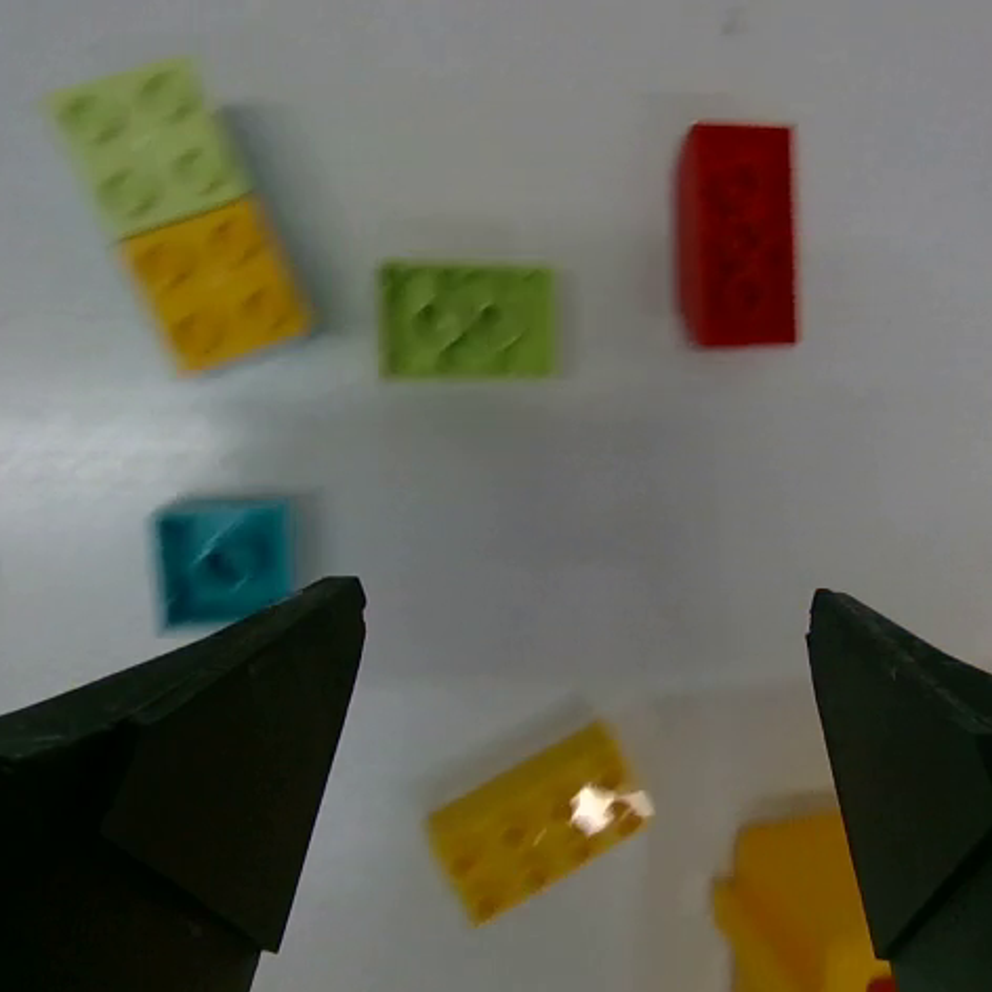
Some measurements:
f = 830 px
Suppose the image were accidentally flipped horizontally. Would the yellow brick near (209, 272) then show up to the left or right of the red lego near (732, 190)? right
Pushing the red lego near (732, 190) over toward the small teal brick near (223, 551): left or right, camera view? left
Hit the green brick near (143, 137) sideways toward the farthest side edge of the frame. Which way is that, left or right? right
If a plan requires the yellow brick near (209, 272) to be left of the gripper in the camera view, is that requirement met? yes
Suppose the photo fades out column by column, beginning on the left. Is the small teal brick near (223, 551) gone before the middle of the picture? yes
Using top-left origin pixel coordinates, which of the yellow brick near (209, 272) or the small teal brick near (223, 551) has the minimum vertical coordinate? the yellow brick
